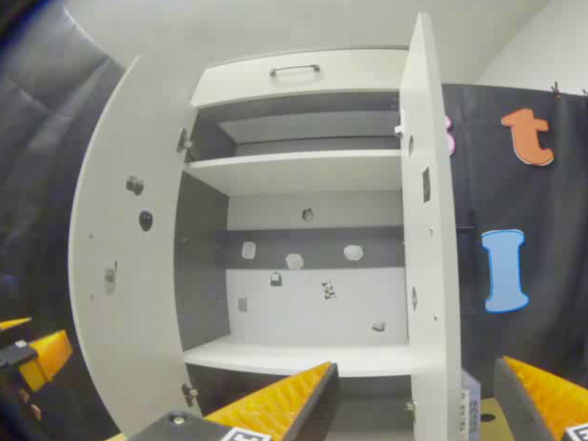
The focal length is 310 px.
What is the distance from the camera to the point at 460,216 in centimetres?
88.3

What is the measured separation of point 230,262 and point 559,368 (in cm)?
124.7

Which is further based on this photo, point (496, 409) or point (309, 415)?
point (496, 409)

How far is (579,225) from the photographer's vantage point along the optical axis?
27.17 inches

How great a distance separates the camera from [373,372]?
0.460 m

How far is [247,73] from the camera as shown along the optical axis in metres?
0.657

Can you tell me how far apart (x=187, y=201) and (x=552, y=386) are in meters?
0.734

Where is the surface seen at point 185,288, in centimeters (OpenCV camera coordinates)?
(-26.3, 16.5, 65.2)

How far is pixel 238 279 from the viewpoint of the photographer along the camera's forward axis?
0.870m

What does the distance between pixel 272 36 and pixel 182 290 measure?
206.2cm

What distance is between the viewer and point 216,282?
0.820 m

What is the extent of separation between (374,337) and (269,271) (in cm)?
36.1

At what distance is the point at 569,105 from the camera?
771 millimetres

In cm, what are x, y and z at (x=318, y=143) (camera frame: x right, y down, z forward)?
(5.9, -25.3, 86.1)

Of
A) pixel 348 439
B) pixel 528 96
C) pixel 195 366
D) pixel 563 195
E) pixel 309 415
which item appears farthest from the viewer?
pixel 528 96

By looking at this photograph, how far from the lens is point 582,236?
68.2 cm

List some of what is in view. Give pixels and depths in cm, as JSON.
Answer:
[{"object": "open shoe cabinet", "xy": [298, 175], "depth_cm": 72.6}]

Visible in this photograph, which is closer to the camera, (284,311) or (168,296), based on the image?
(168,296)
